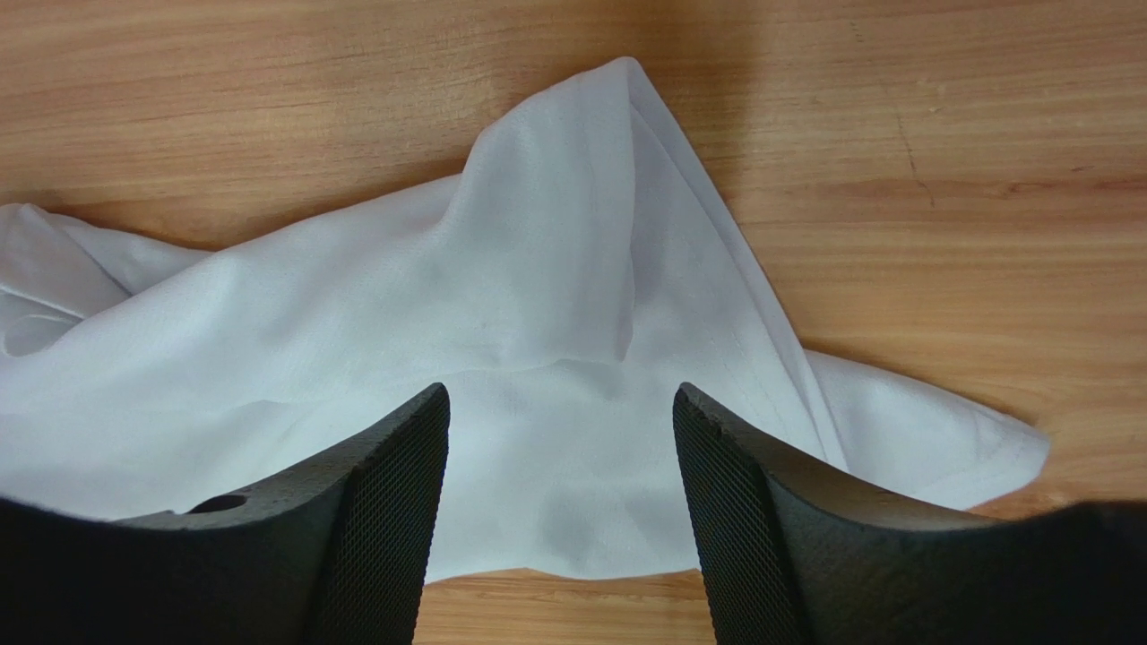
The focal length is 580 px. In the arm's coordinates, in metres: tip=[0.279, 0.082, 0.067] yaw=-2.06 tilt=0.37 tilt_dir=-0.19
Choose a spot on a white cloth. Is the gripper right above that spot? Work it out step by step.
White cloth: at (543, 280)
Going straight down, the gripper lands at: (576, 324)
Offset right in the image: about -0.010 m
Offset up in the image: about 0.013 m
Image right, in the arm's axes = (cos(yaw), sin(yaw)) = (cos(-2.06), sin(-2.06)) = (-0.470, -0.883)
Image up, in the arm's axes = (-sin(yaw), cos(yaw)) = (0.883, -0.470)
Move = offset right * image right + offset up * image up = -0.010 * (-0.470, -0.883) + 0.013 * (0.883, -0.470) = (0.016, 0.003) m
Target = tip + move = (0.279, 0.082) + (0.016, 0.003) = (0.295, 0.085) m
Length of the move = sqrt(0.016^2 + 0.003^2) = 0.016 m
Lined up (within 0.02 m)? 0.016 < 0.02, so yes
